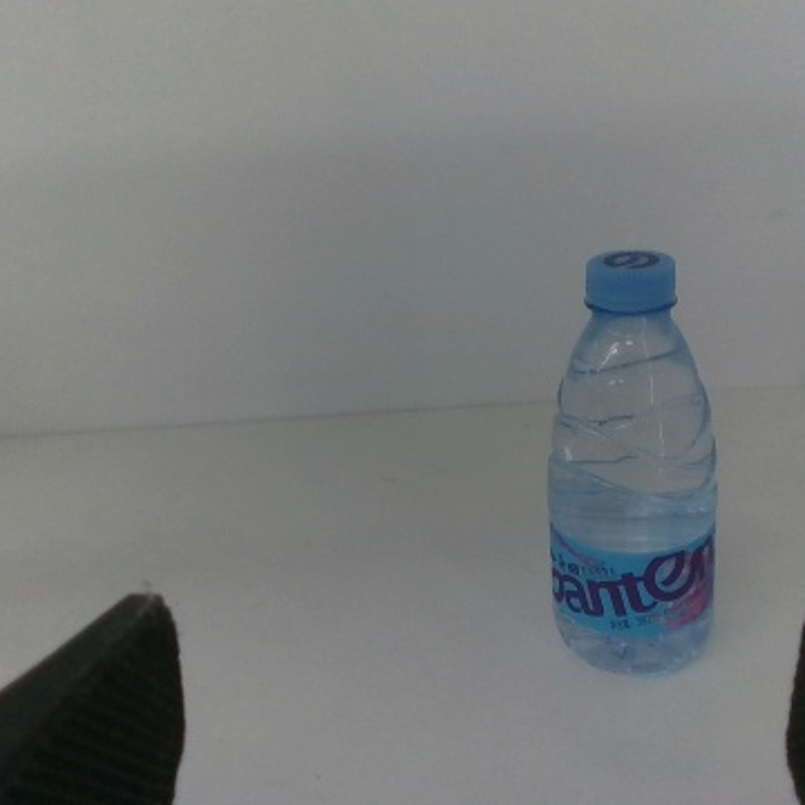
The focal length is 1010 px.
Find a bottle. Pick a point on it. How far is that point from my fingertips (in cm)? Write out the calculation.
Where the fingertips would meet: pixel (490, 672), depth ≈ 11.9 cm
Bottle: pixel (636, 448), depth ≈ 36.8 cm
Forward = object depth - fingertip depth = 36.8 - 11.9 = 24.9 cm
Right of the fingertips ≈ 6.7 cm
Down from the fingertips ≈ -1.5 cm
Distance = √(forward² + right² + down²) = √(24.9² + 6.7² + (-1.5)²) = 25.8 cm
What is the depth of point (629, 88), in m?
0.580
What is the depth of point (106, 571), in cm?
50.6
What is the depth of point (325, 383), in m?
0.664
